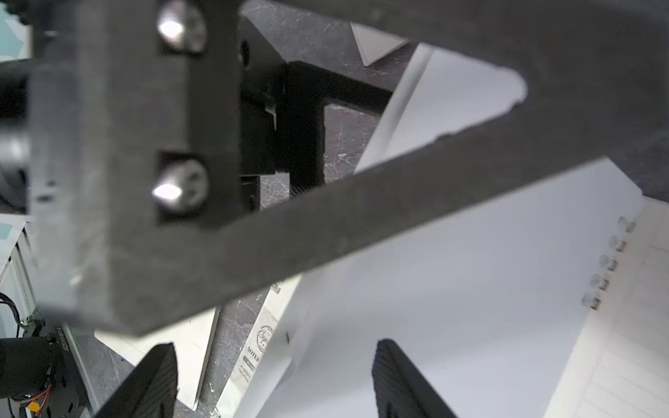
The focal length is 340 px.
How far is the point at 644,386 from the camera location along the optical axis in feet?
0.611

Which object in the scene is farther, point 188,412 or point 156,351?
point 188,412

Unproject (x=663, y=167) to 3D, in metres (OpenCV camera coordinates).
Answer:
(0.160, -0.021, 0.199)

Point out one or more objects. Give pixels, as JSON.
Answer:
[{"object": "cover", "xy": [424, 306]}]

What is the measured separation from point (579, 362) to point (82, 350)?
489mm

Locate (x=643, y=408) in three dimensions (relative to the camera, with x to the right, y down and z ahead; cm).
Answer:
(13.3, 8.1, 18.5)

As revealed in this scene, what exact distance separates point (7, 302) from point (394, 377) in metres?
0.732

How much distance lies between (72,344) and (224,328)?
0.275 m

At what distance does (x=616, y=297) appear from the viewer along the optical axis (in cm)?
19.6

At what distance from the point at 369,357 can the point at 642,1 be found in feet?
0.828

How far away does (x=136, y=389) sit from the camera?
72mm

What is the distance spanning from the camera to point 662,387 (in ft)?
0.603

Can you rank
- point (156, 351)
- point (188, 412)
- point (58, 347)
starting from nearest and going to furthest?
point (156, 351) < point (188, 412) < point (58, 347)

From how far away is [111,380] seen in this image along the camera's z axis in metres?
0.352

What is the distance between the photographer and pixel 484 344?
214 mm

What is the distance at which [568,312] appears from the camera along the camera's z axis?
0.202 meters

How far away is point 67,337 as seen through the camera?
40.9 cm

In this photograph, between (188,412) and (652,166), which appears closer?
(652,166)
